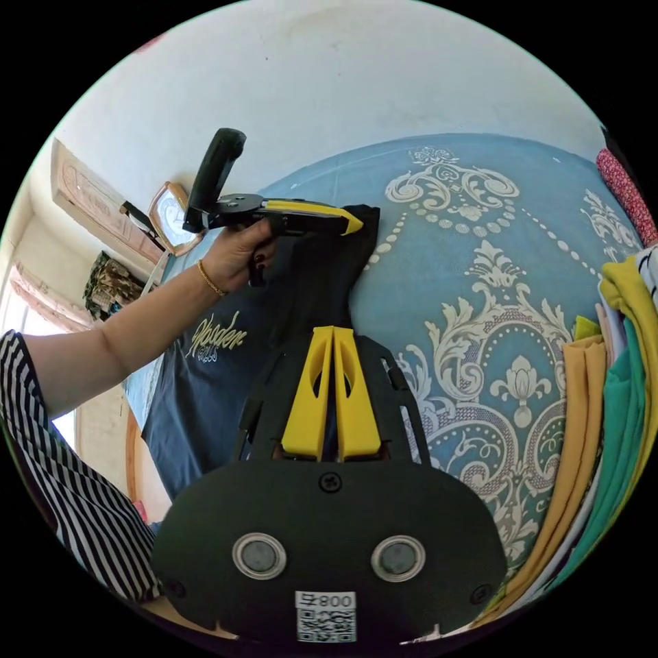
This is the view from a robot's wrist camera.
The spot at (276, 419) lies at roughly 66 millimeters from the camera.
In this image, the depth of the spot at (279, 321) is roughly 267 millimeters.
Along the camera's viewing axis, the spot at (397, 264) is 219 millimeters out.
